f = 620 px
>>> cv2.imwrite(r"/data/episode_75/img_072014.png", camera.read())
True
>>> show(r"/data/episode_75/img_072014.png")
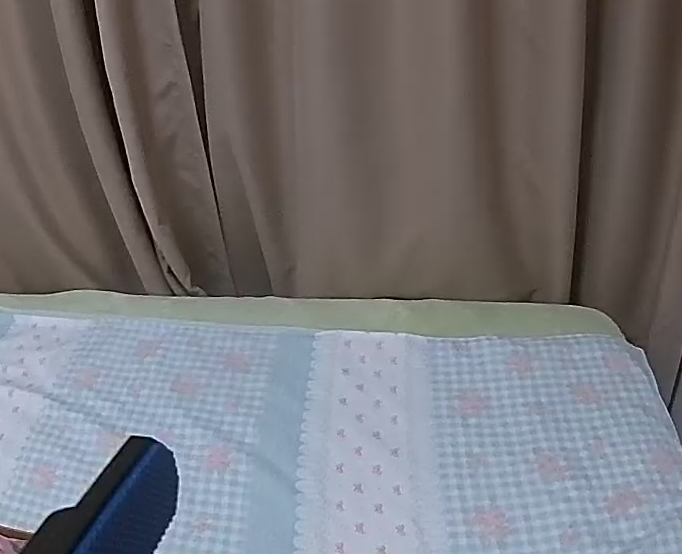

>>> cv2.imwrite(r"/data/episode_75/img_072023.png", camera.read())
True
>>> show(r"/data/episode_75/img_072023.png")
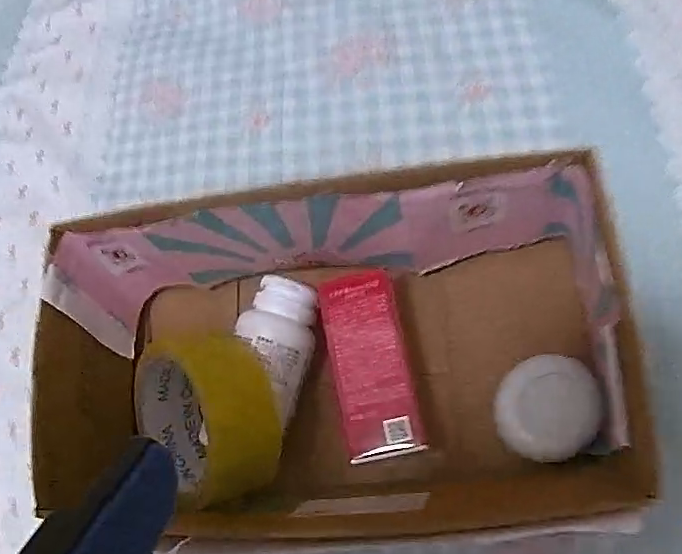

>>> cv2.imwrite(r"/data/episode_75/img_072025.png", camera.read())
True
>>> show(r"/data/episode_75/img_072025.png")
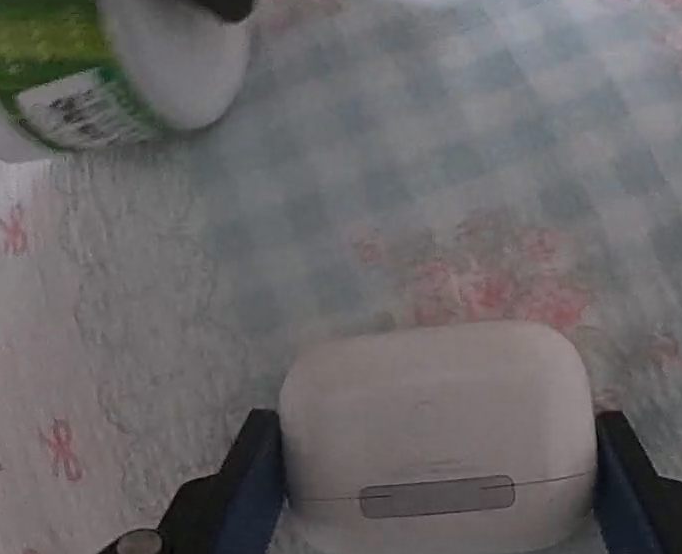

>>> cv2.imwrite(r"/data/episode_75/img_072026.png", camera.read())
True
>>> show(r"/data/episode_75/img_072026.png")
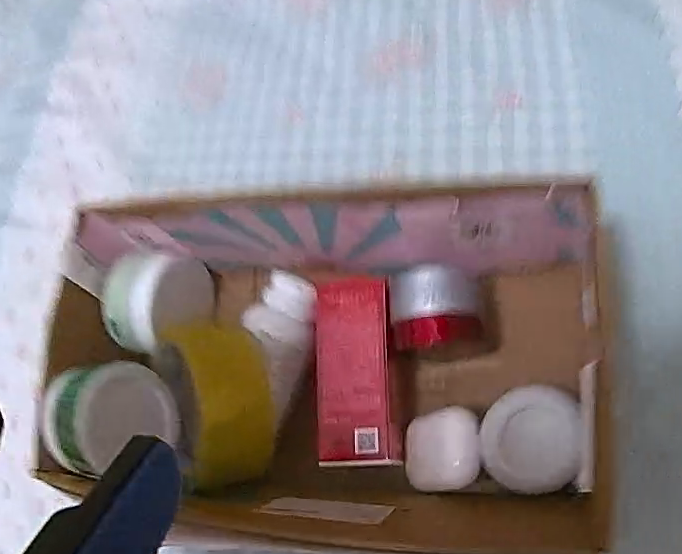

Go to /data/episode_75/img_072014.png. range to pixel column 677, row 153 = 94.9 centimetres
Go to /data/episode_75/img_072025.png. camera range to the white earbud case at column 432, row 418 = 10.8 centimetres
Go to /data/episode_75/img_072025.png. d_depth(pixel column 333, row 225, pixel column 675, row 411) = 2.5 centimetres
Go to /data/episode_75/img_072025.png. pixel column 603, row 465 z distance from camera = 10.2 centimetres
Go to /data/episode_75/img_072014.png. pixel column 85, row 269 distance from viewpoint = 116.3 centimetres
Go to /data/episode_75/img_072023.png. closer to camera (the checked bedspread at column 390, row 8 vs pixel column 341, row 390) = pixel column 341, row 390
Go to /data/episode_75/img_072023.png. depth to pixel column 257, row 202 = 32.0 centimetres
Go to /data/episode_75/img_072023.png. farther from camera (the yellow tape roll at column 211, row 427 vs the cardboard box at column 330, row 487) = the cardboard box
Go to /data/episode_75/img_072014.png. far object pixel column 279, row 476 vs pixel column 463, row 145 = pixel column 463, row 145
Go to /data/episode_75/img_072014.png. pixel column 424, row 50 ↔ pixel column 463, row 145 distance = 16.5 centimetres
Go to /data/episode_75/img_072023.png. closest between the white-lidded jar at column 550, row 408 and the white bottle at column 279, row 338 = the white-lidded jar
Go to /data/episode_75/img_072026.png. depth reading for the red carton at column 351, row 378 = 33.9 centimetres
